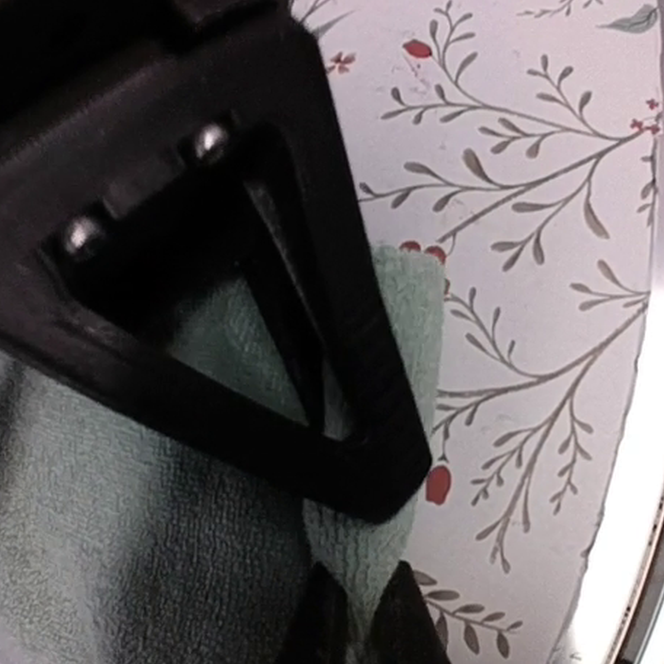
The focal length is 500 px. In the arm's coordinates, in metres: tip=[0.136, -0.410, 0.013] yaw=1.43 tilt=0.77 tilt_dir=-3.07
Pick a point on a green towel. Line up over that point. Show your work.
Green towel: pixel (101, 555)
Going straight down, the gripper lands at: (362, 581)
Error right in the picture ≈ -0.073 m
Error up in the picture ≈ -0.002 m
Picture right, in the arm's axes = (cos(yaw), sin(yaw)) = (cos(1.43), sin(1.43)) = (0.140, 0.990)
Picture up, in the arm's axes = (-sin(yaw), cos(yaw)) = (-0.990, 0.140)
Move = error right × picture right + error up × picture up = -0.073 × (0.140, 0.990) + (-0.002) × (-0.990, 0.140) = (-0.008, -0.073) m
Goal = tip + move = (0.136, -0.410) + (-0.008, -0.073) = (0.128, -0.483) m
Distance to move = √((-0.008)² + (-0.073)²) = 0.073 m
Lined up before the move (within 0.02 m)? 0.073 ≥ 0.02, so no
